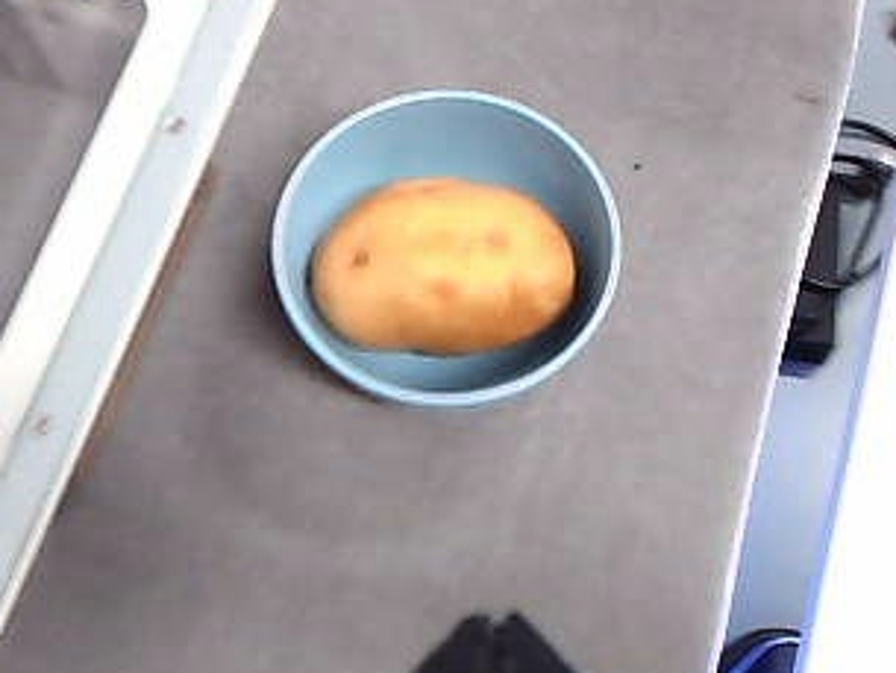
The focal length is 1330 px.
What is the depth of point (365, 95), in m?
0.538
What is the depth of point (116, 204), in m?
0.468
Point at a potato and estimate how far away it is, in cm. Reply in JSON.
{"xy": [442, 263], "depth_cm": 44.8}
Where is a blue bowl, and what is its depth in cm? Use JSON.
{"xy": [442, 130], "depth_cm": 48.2}
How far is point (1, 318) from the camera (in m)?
0.501
